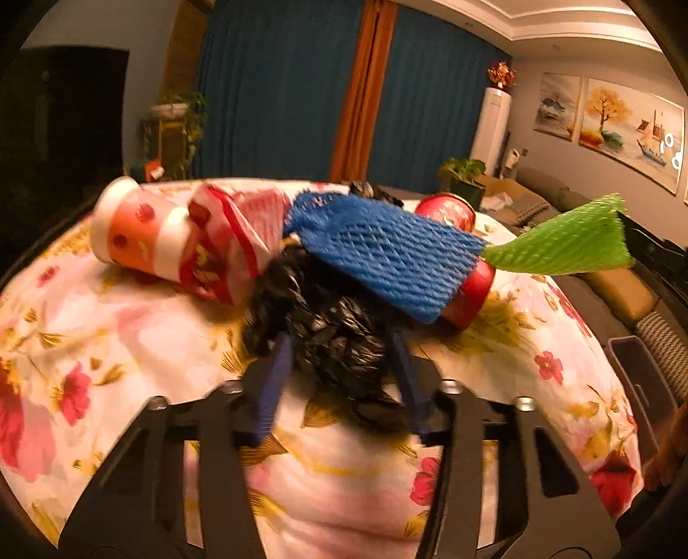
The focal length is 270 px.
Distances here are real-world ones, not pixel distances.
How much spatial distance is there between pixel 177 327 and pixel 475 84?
3.609 metres

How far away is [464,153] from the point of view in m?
2.765

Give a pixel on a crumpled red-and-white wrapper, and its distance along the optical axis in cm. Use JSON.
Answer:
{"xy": [232, 250], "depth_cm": 15.3}

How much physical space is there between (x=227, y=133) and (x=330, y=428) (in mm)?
3041

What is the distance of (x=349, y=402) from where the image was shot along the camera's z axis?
0.426 feet

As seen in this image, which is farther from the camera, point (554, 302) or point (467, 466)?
point (554, 302)

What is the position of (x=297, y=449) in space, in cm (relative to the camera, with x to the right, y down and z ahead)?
(-2.1, 8.5, 10.5)

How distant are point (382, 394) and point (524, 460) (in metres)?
0.080

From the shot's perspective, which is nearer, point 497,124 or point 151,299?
point 151,299

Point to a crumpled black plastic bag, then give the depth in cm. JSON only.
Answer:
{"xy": [331, 340], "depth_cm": 11.9}

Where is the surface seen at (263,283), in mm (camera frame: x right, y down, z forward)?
(-47, 6, 154)

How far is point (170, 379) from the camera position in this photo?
0.115 meters

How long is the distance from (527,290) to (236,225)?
26.1 centimetres

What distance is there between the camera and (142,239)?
0.144 meters

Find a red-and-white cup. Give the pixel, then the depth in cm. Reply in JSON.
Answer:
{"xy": [137, 239], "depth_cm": 14.3}

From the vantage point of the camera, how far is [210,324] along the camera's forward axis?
0.155m

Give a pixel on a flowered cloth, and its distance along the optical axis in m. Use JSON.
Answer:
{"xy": [142, 336], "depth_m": 0.128}

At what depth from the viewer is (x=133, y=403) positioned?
0.094 m

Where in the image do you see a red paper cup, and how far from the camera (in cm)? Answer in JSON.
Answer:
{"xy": [471, 297], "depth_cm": 15.4}

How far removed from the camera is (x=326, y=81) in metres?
2.215

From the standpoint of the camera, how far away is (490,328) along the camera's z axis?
174 mm

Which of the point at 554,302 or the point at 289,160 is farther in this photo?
the point at 289,160

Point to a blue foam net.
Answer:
[387, 262]
